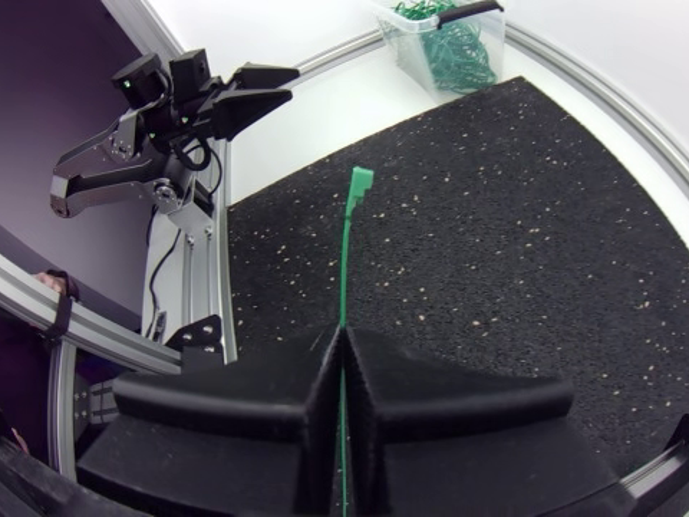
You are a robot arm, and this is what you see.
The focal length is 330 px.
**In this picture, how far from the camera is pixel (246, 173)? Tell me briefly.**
The scene depth at pixel (246, 173) is 24.1 inches.

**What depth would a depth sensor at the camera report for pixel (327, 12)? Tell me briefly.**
The distance from the camera to pixel (327, 12) is 24.8 inches.

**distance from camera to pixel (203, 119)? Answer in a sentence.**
From where the picture was taken, pixel (203, 119) is about 11.8 inches away.

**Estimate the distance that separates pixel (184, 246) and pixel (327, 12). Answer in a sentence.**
Taking depth into account, pixel (184, 246) and pixel (327, 12) are 25.0 inches apart.

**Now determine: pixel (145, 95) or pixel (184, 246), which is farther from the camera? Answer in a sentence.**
Between pixel (145, 95) and pixel (184, 246), the greater distance from the camera belongs to pixel (184, 246).

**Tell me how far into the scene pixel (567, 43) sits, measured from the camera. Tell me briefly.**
The image puts pixel (567, 43) at a depth of 16.2 inches.

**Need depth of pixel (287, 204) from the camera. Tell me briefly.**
The image puts pixel (287, 204) at a depth of 19.7 inches.

